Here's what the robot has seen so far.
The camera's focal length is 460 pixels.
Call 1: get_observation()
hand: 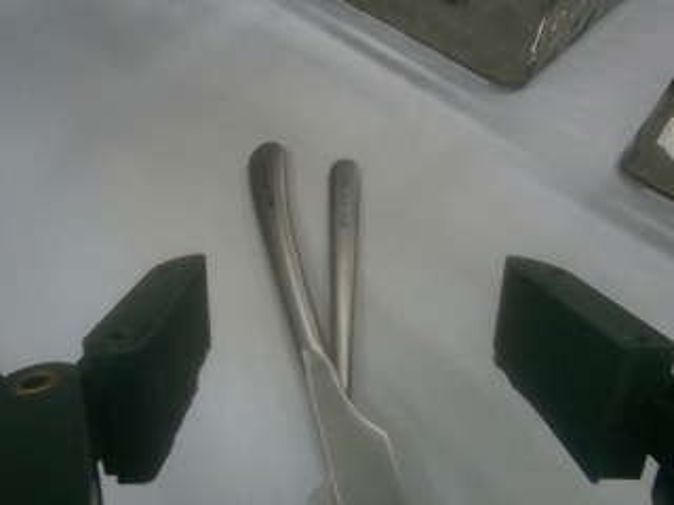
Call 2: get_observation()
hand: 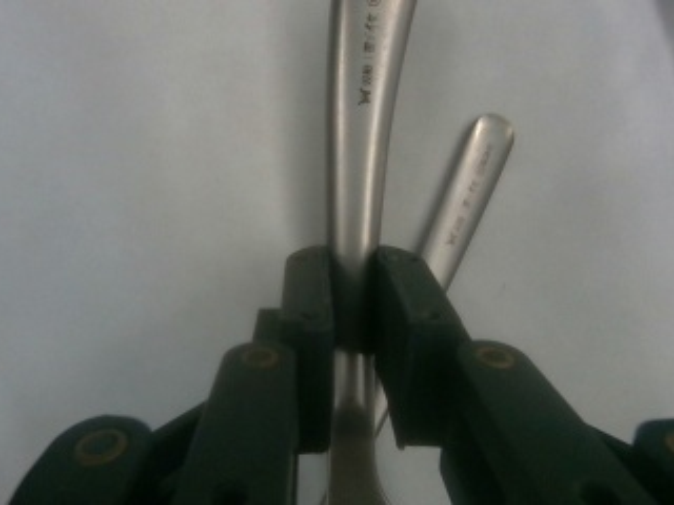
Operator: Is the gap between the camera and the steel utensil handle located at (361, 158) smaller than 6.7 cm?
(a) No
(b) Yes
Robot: (a) No
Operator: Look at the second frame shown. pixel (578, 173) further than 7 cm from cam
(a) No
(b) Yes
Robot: (b) Yes
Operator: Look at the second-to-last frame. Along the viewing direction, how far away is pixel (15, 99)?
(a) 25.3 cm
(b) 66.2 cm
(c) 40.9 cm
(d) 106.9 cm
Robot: (a) 25.3 cm
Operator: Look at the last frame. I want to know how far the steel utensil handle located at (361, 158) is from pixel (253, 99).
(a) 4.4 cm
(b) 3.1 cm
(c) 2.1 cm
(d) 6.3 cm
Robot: (a) 4.4 cm
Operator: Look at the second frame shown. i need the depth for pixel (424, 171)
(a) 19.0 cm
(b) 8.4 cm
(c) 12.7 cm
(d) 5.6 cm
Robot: (c) 12.7 cm
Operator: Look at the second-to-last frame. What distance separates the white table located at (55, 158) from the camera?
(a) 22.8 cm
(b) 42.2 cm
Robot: (a) 22.8 cm
